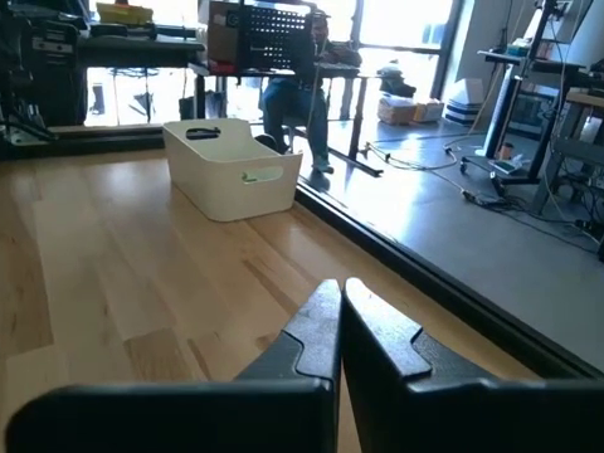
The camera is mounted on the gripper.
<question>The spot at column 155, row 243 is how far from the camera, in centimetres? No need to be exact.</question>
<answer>45</answer>
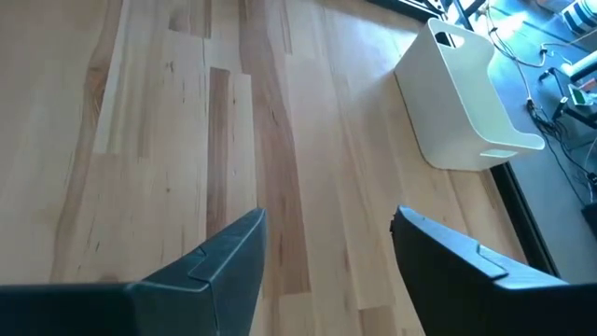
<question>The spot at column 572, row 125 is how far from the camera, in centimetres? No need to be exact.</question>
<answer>277</answer>
